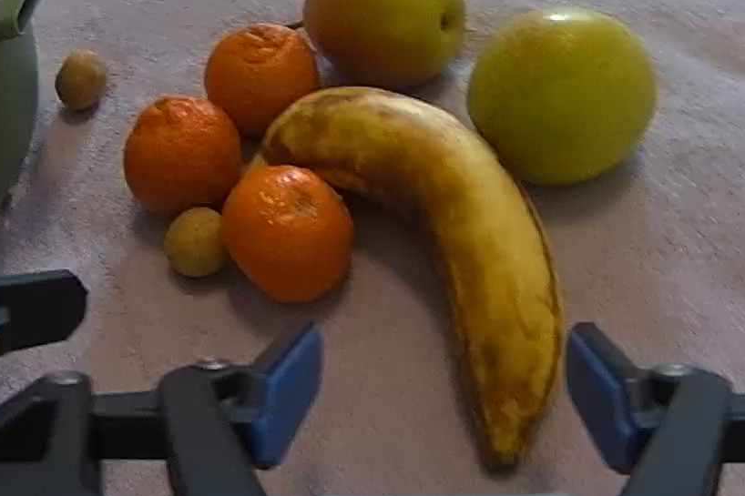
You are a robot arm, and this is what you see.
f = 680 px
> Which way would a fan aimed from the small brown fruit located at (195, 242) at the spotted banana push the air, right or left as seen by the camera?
right
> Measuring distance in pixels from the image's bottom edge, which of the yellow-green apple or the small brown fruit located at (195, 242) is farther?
the yellow-green apple
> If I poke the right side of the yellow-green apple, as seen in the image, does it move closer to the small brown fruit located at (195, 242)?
yes
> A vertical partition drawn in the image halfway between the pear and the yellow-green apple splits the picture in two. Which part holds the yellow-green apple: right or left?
right
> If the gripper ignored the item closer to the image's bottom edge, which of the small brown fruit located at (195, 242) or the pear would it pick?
the pear
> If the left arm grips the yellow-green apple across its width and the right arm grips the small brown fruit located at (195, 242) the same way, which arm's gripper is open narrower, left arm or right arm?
right arm
